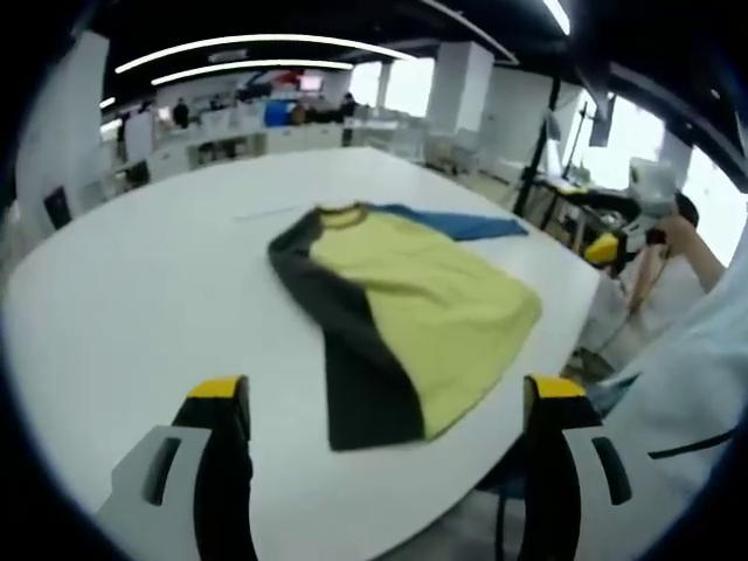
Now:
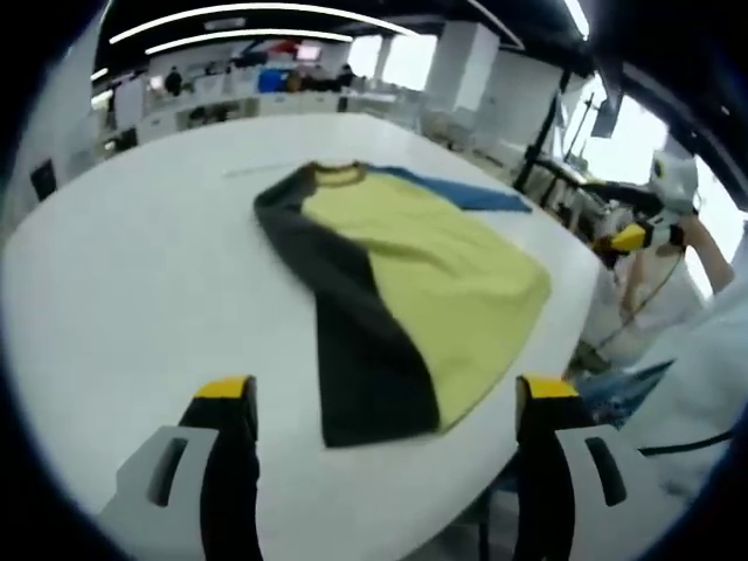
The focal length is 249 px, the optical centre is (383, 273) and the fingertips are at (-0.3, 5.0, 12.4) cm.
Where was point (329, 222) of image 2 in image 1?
[332, 264]
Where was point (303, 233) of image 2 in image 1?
[310, 276]
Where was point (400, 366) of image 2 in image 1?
[393, 387]
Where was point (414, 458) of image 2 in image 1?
[405, 462]
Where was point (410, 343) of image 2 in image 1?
[401, 368]
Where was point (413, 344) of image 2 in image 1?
[404, 369]
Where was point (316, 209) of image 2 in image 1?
[322, 252]
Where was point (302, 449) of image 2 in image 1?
[311, 453]
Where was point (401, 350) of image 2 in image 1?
[394, 374]
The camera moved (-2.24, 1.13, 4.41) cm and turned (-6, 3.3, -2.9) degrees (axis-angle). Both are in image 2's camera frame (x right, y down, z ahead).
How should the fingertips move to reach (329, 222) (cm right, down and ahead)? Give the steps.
Match in image 1: (332, 264)
Lens distortion: too large to triangulate
Depth ~ 31.3 cm
Right of the camera ~ -7.1 cm
Down from the camera ~ -6.6 cm
From the fingertips = (right, down, depth) - fingertips = (-7.1, -6.6, 31.3) - (-0.3, 5.0, 12.4) = (-6.8, -11.6, 18.9) cm
Between the fingers? no
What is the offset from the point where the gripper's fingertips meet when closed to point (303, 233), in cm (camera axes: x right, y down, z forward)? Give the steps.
Match in image 1: (310, 276)
Lens distortion: too large to triangulate
Depth ~ 25.9 cm
Right of the camera ~ -8.8 cm
Down from the camera ~ -4.4 cm
From the fingertips = (right, down, depth) - fingertips = (-8.8, -4.4, 25.9) - (-0.3, 5.0, 12.4) = (-8.5, -9.4, 13.5) cm
Between the fingers? no
